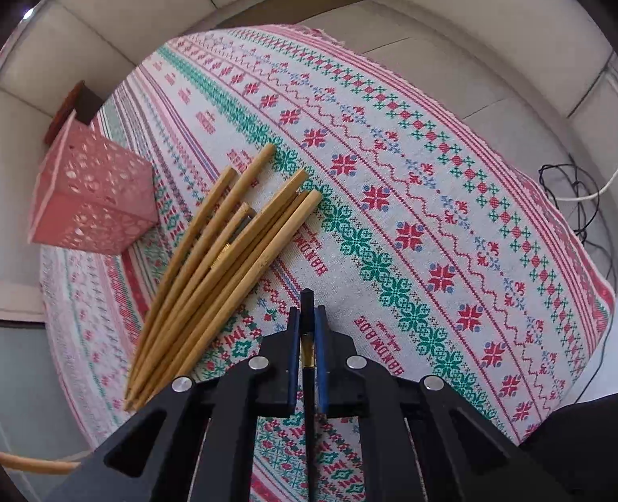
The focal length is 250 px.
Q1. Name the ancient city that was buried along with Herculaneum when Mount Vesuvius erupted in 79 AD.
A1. Pompeii

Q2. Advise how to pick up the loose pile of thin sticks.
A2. Grip gently, one at a time

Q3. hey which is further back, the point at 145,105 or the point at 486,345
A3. The point at 145,105.

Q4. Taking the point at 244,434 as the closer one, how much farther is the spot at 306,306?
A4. 7.2 centimetres.

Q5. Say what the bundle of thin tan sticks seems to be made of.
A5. The sticks seem to be made of wood or bamboo.

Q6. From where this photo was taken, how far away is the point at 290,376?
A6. 7.4 centimetres.

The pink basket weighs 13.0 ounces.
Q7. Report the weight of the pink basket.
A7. The pink basket weighs 13.0 ounces.

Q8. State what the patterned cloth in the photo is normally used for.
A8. It is normally used to cover and decorate a table.

